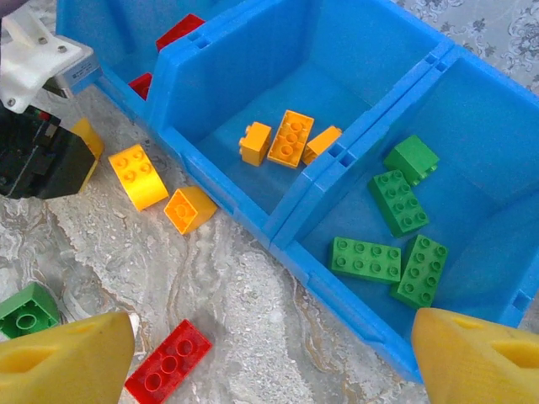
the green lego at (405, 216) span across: 3.6 cm.
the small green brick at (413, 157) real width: 4.3 cm.
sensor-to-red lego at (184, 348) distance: 26.1 cm.
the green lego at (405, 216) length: 6.3 cm.
